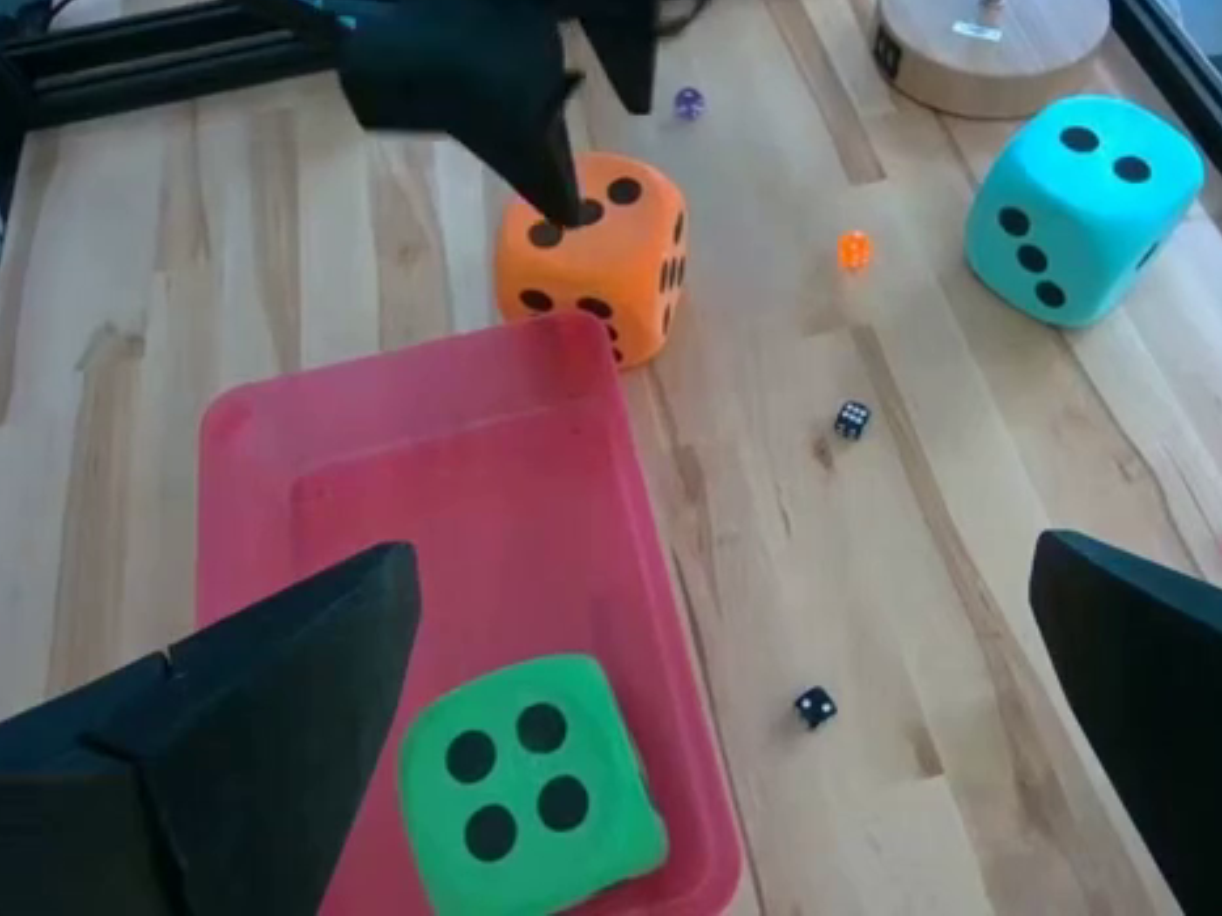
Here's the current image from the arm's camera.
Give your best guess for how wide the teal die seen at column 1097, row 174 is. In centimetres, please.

8.3 cm

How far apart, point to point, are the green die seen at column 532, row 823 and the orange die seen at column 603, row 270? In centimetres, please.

23.1 cm

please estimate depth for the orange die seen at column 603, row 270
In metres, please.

0.388 m

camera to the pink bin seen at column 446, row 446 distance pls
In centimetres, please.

43.9 cm

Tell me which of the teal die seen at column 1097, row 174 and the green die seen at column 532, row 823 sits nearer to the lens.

the green die

